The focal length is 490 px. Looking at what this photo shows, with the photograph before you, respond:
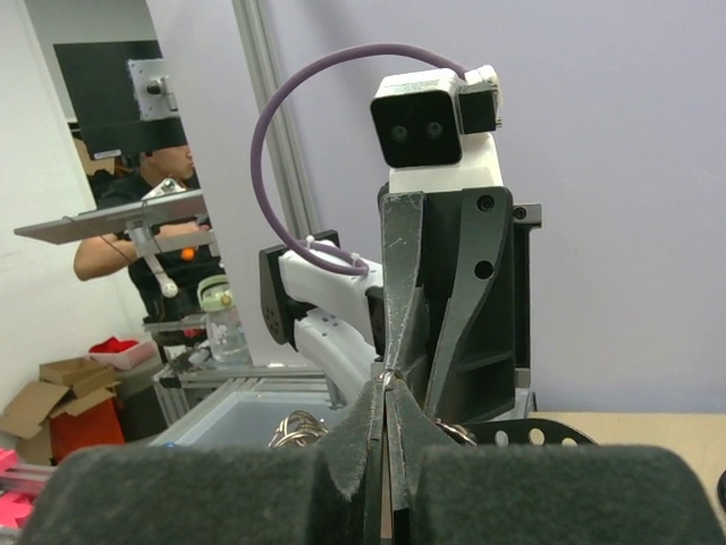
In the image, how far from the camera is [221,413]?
2.865ft

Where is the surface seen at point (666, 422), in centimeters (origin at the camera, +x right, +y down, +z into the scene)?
(38.3, 19.0, 59.3)

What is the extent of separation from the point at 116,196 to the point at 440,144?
5.142ft

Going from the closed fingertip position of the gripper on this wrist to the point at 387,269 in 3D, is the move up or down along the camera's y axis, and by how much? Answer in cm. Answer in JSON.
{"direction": "up", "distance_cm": 2.9}

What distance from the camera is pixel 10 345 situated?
234.5 centimetres

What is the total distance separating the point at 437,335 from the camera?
0.667 feet

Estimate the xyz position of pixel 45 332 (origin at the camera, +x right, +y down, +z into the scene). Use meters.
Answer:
(-1.559, 0.294, 2.498)

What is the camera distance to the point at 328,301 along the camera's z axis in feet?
1.59

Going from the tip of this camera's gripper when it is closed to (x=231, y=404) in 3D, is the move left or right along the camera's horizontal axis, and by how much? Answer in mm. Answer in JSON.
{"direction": "left", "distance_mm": 242}

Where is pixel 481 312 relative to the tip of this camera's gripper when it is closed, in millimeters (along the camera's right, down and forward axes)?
(46, -10, 70)

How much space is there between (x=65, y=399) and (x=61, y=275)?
68.4 cm

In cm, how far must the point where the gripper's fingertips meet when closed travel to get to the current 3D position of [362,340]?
38.5

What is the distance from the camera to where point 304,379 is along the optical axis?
94.0 cm

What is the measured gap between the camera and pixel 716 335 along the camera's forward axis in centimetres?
58.2

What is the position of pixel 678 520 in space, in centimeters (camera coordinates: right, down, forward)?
(2.0, 1.6, 3.0)

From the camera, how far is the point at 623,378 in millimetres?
642

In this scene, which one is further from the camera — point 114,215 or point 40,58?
point 40,58

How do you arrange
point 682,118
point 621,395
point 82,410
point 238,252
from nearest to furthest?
point 682,118
point 621,395
point 238,252
point 82,410

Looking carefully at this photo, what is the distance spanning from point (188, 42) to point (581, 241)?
2.530ft

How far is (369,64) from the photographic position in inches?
26.32

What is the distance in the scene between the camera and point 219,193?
0.99 meters

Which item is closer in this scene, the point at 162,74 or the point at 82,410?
the point at 162,74

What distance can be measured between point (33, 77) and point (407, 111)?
9.819 feet

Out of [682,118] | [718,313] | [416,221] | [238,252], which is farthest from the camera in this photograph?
[238,252]

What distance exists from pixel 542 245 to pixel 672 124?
0.20 m

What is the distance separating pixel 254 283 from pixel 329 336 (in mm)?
544

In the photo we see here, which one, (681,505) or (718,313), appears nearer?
(681,505)
